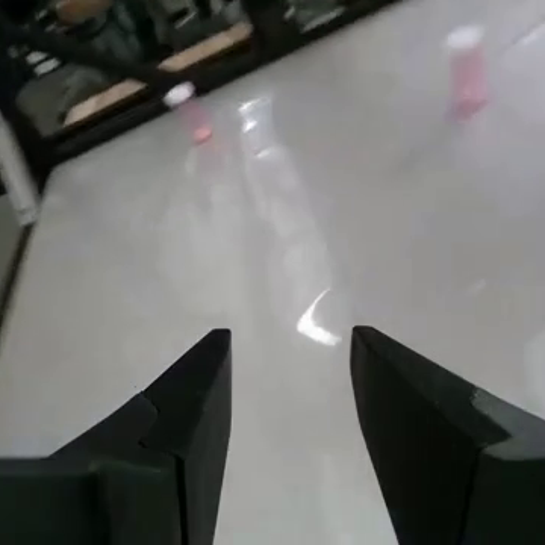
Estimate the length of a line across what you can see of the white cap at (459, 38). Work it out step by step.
Real size ≈ 2.7 cm
Endpoints: (446, 41), (483, 34)
Apparent size = √((483 - 446)² + (41 - 34)²) = 38 px
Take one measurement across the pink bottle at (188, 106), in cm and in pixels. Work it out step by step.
Real size ≈ 6.4 cm
Endpoints: (174, 87), (210, 135)
Apparent size = √((210 - 174)² + (135 - 87)²) = 60 px
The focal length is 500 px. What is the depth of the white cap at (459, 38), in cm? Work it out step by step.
Distance = focal length × real size / apparent size = 500 × 2.7 / 38 = 35.5 cm
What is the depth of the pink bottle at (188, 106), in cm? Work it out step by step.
Distance = focal length × real size / apparent size = 500 × 6.4 / 60 = 53.3 cm
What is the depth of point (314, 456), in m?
0.28
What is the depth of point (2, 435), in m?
0.39
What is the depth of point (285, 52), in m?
0.62
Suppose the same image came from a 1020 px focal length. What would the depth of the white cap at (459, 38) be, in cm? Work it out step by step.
Distance = focal length × real size / apparent size = 1020 × 2.7 / 38 = 72.5 cm
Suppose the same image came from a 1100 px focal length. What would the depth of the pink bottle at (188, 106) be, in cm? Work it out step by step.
Distance = focal length × real size / apparent size = 1100 × 6.4 / 60 = 117.3 cm
